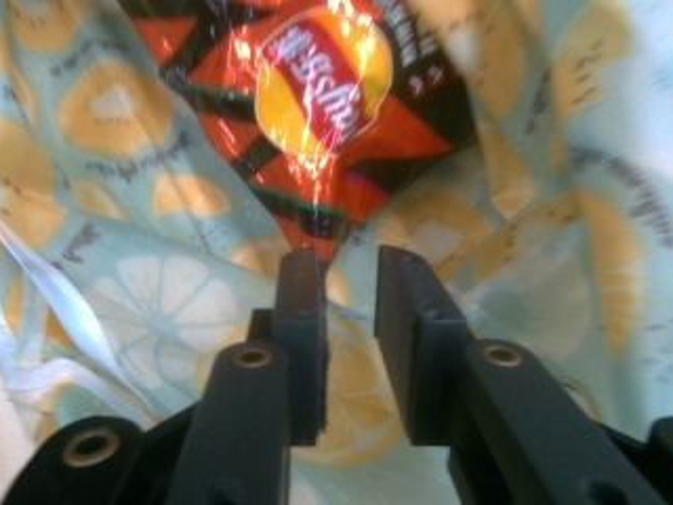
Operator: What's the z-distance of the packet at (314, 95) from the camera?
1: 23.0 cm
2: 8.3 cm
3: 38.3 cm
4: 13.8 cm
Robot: 4
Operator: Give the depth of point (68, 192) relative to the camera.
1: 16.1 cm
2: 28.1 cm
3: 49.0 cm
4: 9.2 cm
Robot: 1
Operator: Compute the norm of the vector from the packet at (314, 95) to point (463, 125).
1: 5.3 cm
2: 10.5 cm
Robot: 1
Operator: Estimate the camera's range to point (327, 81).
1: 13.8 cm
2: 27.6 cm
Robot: 1
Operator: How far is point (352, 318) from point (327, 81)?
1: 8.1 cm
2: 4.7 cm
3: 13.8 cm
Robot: 1
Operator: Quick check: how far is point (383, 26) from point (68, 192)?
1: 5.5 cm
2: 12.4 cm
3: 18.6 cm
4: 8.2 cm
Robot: 2
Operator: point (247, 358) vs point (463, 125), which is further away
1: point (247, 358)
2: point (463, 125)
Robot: 2
